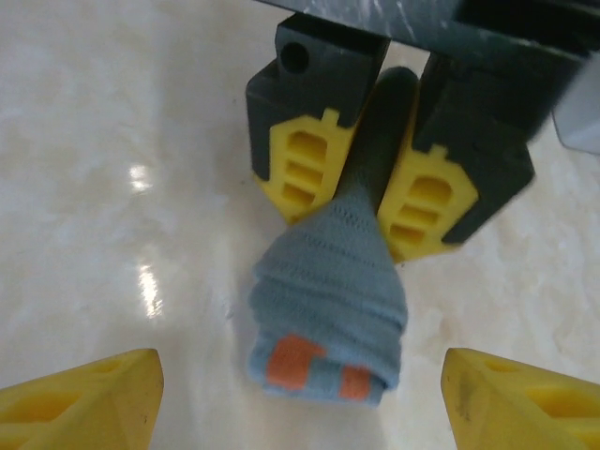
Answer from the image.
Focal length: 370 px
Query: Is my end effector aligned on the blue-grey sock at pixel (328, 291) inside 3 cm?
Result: Yes
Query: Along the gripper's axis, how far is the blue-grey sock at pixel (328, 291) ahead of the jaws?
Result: 0.6 in
